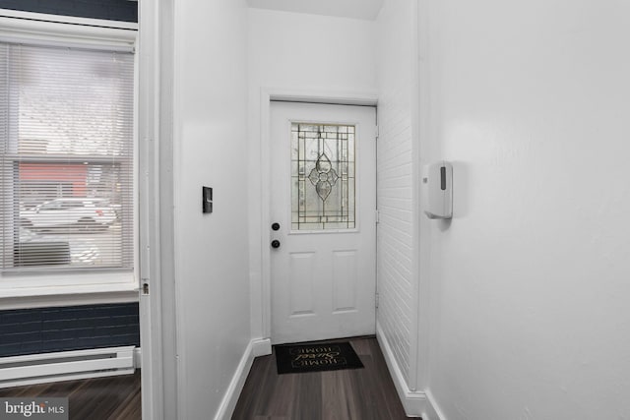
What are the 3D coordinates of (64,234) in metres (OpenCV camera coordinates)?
(-1.66, 0.16, 1.95)

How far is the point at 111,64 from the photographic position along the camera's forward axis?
1998mm

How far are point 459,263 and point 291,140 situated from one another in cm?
158

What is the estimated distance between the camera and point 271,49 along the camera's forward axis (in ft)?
7.32

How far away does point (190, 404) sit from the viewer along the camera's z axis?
3.75 ft

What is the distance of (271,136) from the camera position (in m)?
2.33

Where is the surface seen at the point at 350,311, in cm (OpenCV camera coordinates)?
(30, 85, 248)

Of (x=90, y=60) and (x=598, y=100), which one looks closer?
(x=598, y=100)

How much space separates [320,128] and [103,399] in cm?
232

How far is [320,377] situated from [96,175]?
2.02m

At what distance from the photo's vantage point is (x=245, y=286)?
208 centimetres

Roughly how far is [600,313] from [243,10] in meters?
2.47

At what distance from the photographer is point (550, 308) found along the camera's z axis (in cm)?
80

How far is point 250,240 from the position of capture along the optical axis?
2211 mm

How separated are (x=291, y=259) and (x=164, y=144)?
4.99ft

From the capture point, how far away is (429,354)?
1588mm

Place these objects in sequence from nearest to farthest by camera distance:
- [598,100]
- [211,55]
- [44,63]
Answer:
[598,100] < [211,55] < [44,63]

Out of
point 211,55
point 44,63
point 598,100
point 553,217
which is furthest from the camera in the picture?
point 44,63

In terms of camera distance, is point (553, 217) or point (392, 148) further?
point (392, 148)

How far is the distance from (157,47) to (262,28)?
1.48 m

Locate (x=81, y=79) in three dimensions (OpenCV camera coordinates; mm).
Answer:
(-1552, -869, 1953)

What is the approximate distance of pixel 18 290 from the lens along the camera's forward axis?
1.85 meters
